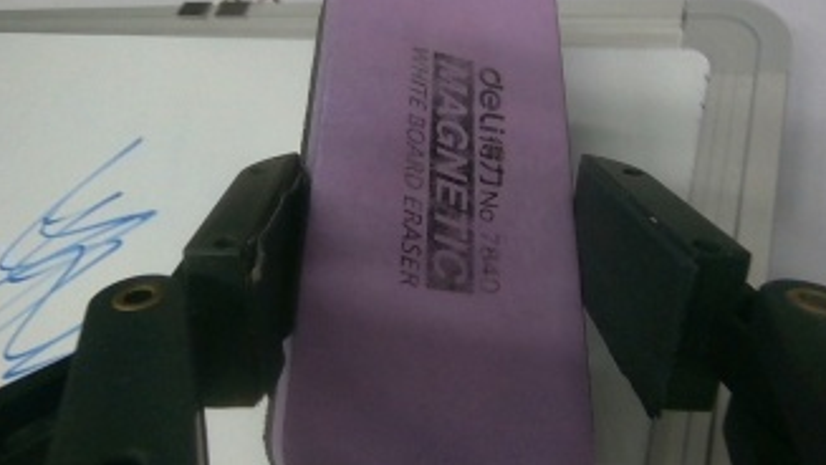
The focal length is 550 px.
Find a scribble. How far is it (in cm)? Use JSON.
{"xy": [69, 238], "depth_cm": 21.8}
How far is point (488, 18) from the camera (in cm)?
11.5
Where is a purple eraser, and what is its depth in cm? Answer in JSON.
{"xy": [433, 382], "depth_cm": 8.0}
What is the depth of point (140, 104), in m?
0.24
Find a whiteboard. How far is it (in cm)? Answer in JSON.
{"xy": [39, 188], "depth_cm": 24.3}
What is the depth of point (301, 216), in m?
0.09
